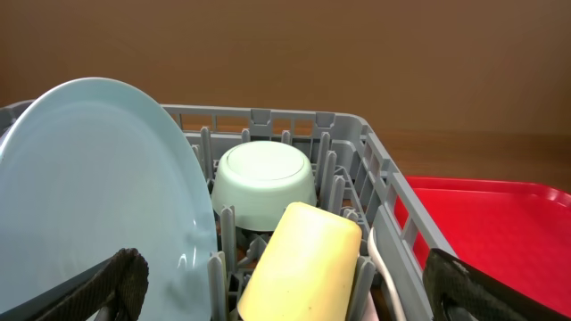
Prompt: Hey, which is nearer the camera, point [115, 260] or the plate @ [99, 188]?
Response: point [115, 260]

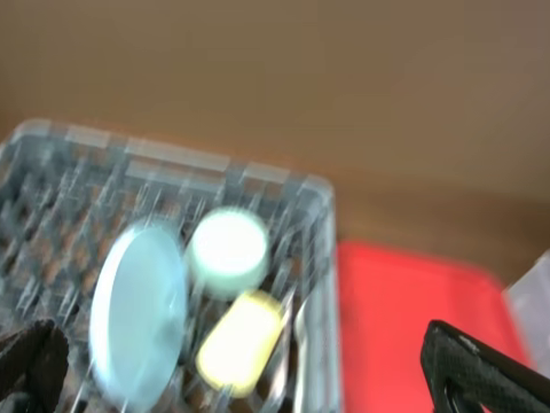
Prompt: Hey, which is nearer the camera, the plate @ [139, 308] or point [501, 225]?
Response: the plate @ [139, 308]

